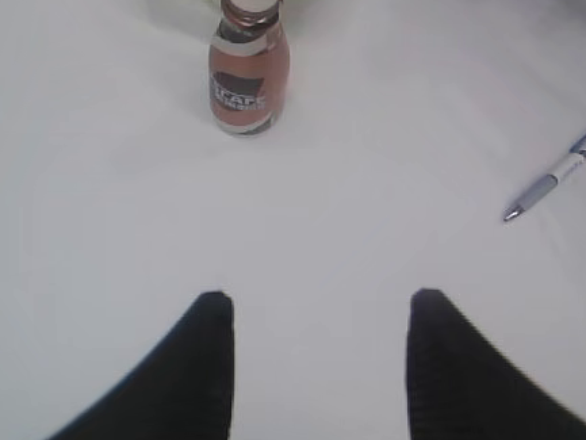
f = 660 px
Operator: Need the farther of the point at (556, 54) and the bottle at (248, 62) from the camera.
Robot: the point at (556, 54)
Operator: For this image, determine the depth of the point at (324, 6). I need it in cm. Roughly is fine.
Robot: 56 centimeters
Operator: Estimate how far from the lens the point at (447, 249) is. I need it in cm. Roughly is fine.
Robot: 51 centimeters
